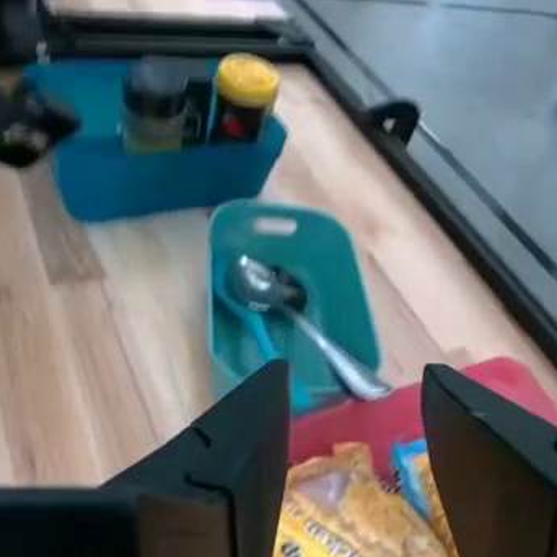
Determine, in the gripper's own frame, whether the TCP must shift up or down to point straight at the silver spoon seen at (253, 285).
down
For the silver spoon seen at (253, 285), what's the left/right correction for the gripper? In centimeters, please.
left: 5 cm
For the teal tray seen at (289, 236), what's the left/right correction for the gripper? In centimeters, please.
left: 3 cm
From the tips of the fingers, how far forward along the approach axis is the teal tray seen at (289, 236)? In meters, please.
0.31 m
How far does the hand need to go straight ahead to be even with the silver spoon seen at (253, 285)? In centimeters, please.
27 cm
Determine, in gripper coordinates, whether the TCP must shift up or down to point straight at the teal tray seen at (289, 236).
down
